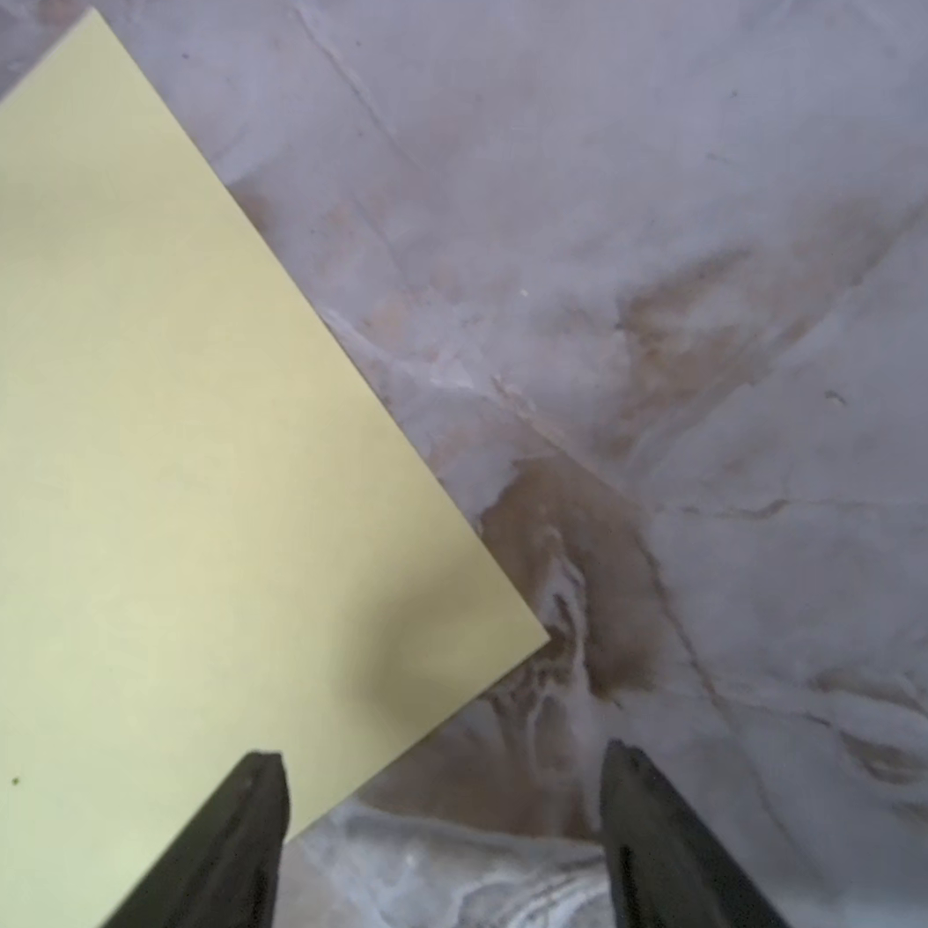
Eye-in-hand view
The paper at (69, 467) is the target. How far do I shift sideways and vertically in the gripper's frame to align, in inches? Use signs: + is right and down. (-3.1, -1.2)
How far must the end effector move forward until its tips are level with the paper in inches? 1.7
